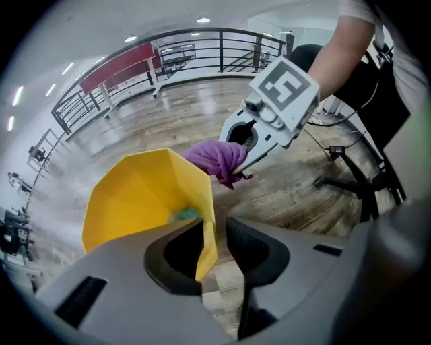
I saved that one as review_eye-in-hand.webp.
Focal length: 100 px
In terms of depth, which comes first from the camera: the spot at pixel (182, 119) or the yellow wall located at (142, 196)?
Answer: yellow wall located at (142, 196)
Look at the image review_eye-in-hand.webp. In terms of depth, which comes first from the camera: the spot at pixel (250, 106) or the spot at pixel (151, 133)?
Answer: spot at pixel (250, 106)
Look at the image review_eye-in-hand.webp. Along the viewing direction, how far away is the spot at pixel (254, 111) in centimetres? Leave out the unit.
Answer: 13.7
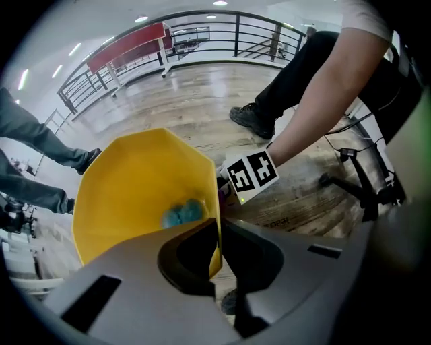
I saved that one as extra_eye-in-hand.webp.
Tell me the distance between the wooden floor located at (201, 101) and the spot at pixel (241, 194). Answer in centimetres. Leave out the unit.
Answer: 73.6
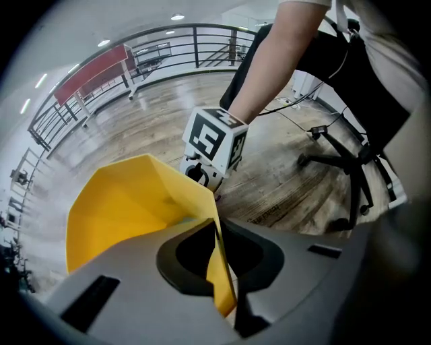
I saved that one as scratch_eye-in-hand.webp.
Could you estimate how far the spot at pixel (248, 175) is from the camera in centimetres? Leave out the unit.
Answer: 41.6
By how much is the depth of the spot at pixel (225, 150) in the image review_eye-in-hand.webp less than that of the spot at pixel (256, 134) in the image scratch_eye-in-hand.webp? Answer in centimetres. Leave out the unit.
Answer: 38.6
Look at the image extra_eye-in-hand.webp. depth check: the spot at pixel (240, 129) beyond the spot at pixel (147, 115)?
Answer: no
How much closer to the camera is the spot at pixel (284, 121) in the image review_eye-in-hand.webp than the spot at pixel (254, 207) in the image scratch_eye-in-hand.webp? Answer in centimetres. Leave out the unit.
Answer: 24.6
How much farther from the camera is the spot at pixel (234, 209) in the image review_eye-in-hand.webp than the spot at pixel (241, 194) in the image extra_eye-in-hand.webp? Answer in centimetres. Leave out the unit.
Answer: 19.2
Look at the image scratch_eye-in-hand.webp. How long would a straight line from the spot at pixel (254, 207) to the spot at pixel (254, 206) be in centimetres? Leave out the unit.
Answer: 0.6
